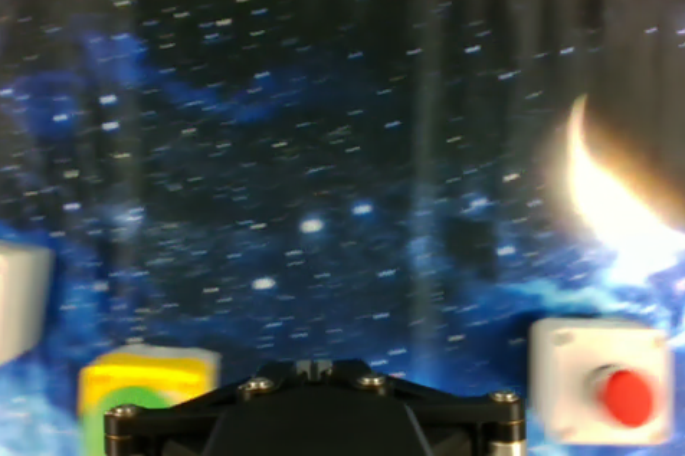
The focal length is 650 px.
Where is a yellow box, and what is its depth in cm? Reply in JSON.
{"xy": [146, 376], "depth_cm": 39.7}
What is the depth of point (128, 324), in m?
0.46
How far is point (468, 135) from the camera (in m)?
0.46
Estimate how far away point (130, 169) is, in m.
0.46
